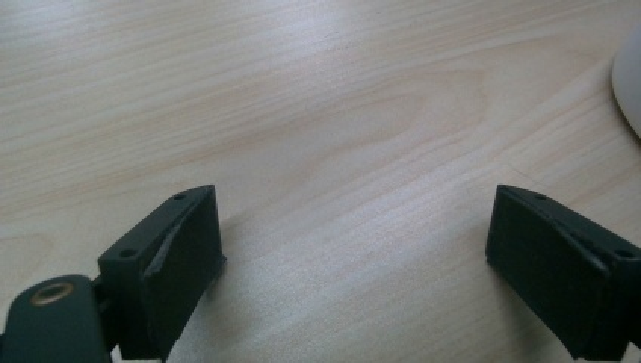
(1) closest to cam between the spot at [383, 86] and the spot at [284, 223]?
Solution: That would be the spot at [284, 223].
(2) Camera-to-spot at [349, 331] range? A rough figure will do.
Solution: Maybe 4 inches.
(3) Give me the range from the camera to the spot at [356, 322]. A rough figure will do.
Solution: It's about 4 inches away.
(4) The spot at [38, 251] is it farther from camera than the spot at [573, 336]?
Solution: yes
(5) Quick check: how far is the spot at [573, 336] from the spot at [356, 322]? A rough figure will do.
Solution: Estimated: 2 inches.
